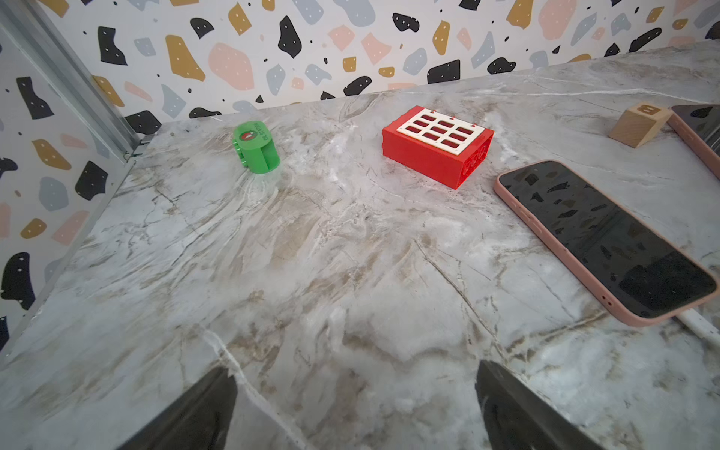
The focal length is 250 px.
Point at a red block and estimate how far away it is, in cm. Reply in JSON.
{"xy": [451, 133], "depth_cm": 25.8}
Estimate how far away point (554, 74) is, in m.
0.396
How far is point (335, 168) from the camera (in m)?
0.289
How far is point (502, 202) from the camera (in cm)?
24.1
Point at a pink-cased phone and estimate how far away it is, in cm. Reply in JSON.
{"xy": [628, 317], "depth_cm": 16.3}
